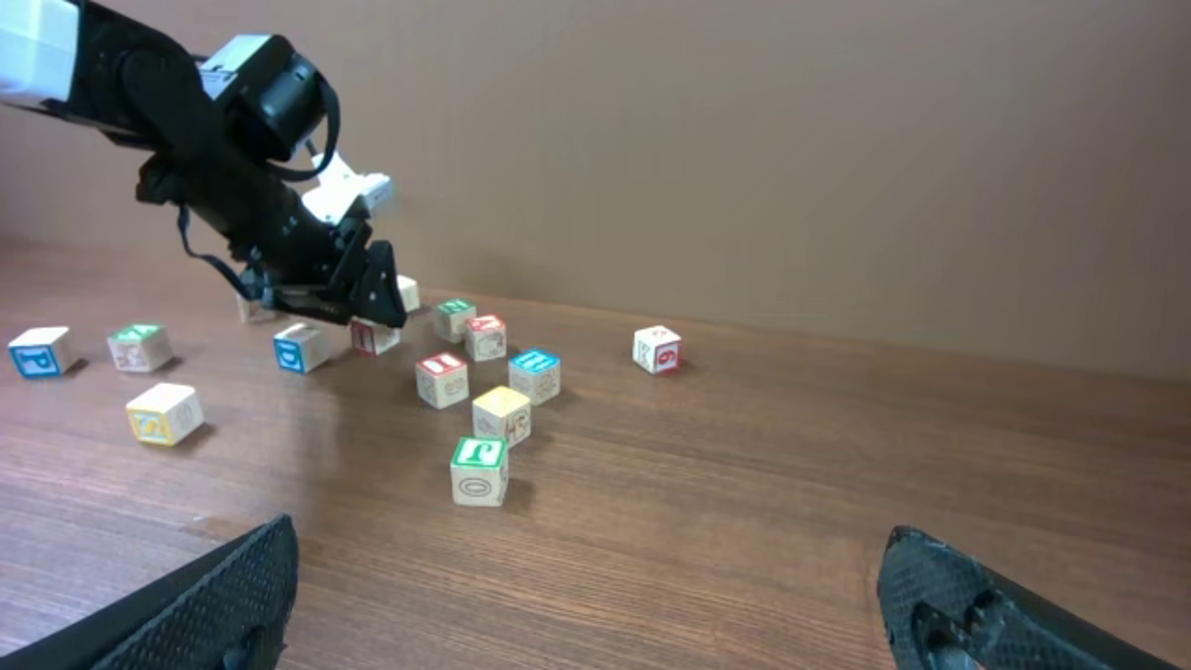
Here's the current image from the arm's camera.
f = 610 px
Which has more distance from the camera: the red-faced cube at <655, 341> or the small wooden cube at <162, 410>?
The red-faced cube is farther.
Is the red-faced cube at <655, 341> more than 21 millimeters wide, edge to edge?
Yes.
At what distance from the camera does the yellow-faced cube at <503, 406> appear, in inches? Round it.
The camera is 16 inches from the yellow-faced cube at <503, 406>.
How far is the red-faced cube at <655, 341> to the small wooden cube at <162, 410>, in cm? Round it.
36 centimeters
